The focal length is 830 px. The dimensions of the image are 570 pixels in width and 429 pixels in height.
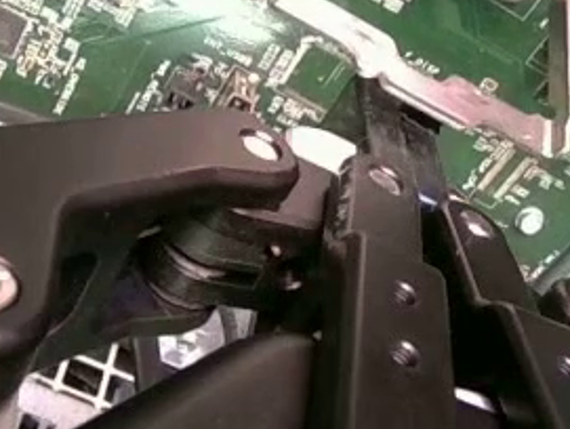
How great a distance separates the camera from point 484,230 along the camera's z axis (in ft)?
0.43

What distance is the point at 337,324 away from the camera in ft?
0.28

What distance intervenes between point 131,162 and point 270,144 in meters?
0.03

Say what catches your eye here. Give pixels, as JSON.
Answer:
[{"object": "cpu cover", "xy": [472, 95]}]

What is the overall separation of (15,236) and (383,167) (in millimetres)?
65

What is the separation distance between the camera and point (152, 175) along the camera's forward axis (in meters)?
0.10

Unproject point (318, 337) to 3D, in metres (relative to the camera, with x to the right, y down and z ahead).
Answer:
(0.004, 0.013, 0.091)

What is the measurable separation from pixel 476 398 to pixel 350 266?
0.02 meters

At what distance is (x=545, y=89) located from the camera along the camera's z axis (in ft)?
0.68

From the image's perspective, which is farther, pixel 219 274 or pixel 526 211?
pixel 526 211

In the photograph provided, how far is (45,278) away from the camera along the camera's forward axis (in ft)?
0.24

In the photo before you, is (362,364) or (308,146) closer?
(362,364)

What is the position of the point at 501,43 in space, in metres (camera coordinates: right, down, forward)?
(0.053, -0.042, 0.201)

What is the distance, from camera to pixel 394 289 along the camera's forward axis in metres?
0.09

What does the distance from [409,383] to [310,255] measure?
41 millimetres

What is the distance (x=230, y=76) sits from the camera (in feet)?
0.68

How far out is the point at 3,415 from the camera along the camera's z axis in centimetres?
7.3

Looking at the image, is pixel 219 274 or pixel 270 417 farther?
pixel 219 274
